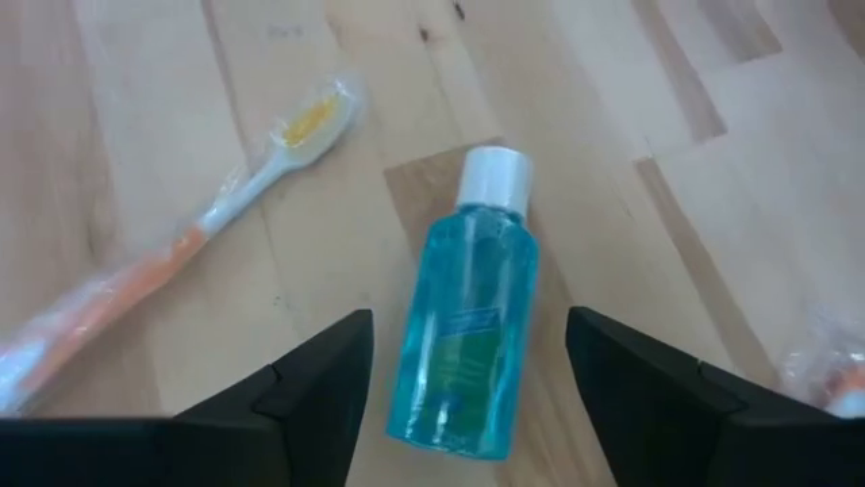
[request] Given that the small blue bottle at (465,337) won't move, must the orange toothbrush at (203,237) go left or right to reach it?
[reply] right
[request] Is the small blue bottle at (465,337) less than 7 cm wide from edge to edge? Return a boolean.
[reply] true
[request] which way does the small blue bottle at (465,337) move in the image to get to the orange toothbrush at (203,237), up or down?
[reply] up
